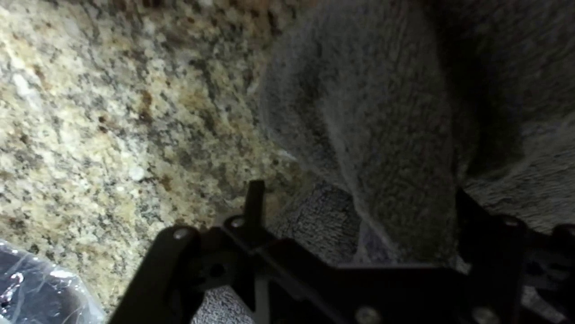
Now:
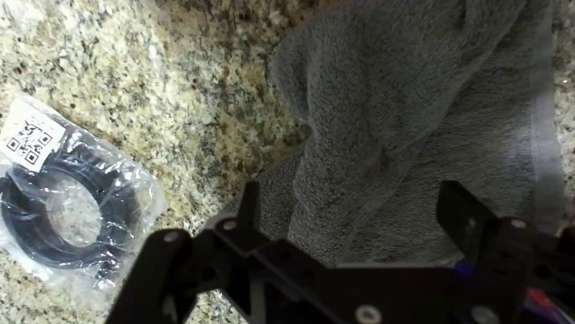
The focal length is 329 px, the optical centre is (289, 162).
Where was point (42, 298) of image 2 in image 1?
out of view
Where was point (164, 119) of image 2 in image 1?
[74, 183]
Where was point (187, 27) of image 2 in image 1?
[64, 35]
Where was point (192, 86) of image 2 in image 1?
[100, 128]
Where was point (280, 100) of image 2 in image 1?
[241, 128]
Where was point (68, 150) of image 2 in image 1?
out of view
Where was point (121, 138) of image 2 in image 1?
[20, 217]
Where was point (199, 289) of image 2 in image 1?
on the gripper
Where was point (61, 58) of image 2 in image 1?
out of view
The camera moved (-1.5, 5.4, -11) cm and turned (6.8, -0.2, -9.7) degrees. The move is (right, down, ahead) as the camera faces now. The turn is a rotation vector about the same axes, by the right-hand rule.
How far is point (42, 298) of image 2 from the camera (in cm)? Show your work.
Same point in image 1: out of view, so can't triangulate
Depth ≈ 37.8 cm
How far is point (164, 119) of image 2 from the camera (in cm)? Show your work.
Same point in image 1: (74, 183)
Lens distortion: small
Without the rotation = (74, 183) rotated by (-6.8, 0.2, 9.7) degrees = (70, 185)
Shift in x = 70 - 164 = -94 px
Pixels from centre = 70 - 289 = -219 px
Depth = (focal length · move right - pixels from centre · move ahead) / shift = (329 · (-1.5) - (-219) · (-11)) / (-94) = (-493.5 - 2409) / (-94) = -2902.5 / (-94) = 30.9 cm
